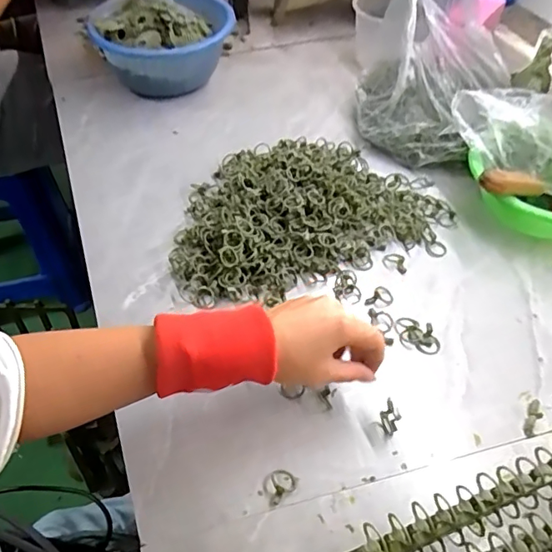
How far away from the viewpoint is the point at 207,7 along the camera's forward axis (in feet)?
3.002

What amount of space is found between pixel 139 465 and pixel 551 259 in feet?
1.770

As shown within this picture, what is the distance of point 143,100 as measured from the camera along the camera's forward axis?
33.76 inches

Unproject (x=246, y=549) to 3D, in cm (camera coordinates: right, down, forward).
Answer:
(-2.3, 22.2, 37.8)

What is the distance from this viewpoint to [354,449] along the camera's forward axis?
456 mm

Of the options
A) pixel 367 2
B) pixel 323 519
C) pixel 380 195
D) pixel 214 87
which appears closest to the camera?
pixel 323 519

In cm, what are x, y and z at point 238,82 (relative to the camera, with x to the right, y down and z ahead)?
(-7.1, -32.1, 92.4)

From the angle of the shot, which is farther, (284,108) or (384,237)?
(284,108)

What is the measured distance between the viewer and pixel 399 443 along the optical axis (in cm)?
46.4

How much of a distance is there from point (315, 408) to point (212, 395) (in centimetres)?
10.1

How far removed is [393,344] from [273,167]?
0.917 feet

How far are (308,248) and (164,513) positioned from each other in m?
0.342

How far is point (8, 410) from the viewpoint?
1.010 ft

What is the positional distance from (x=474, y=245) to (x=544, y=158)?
0.140 metres

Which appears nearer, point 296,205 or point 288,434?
point 288,434

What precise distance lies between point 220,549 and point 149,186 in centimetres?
48.9

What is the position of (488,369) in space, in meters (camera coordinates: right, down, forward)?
(0.211, 0.100, 0.535)

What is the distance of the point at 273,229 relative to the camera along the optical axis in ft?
2.018

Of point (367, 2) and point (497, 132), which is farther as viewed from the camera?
point (367, 2)

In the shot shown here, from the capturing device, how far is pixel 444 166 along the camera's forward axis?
762 millimetres

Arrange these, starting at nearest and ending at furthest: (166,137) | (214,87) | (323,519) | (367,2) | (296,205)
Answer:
(323,519)
(296,205)
(166,137)
(214,87)
(367,2)

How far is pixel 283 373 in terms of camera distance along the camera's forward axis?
41.3 cm

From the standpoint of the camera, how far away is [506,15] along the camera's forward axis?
111.4cm
